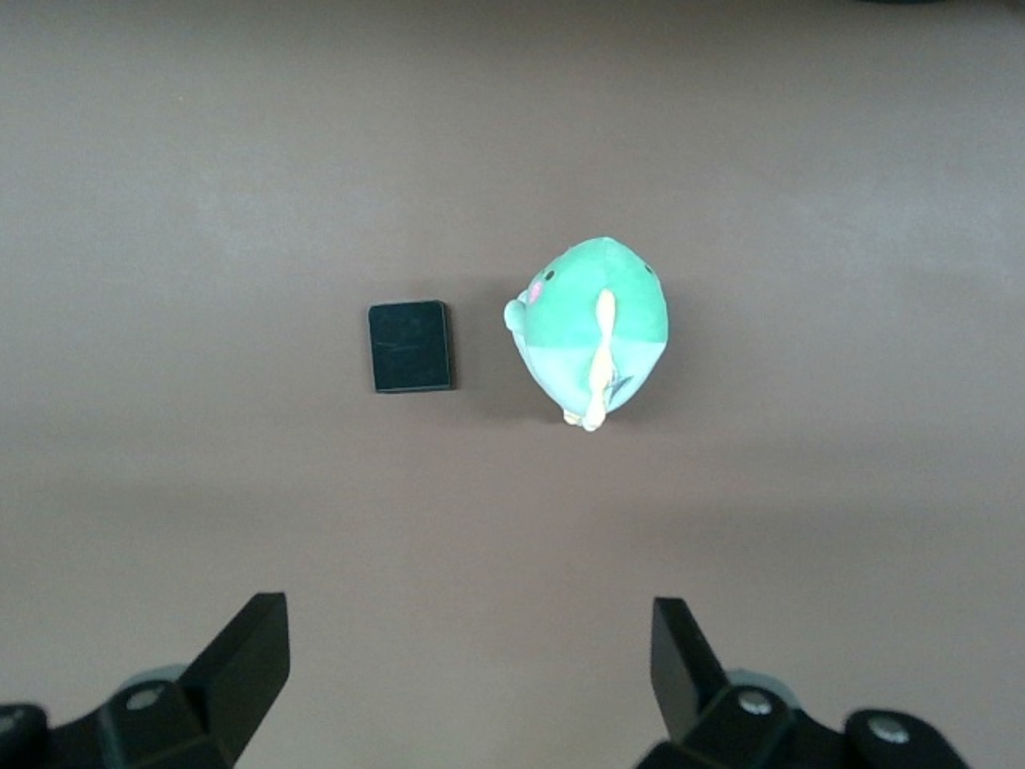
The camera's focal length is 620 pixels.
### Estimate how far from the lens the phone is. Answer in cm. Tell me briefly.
The distance between the lens and the phone is 58.0 cm.

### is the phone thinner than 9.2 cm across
yes

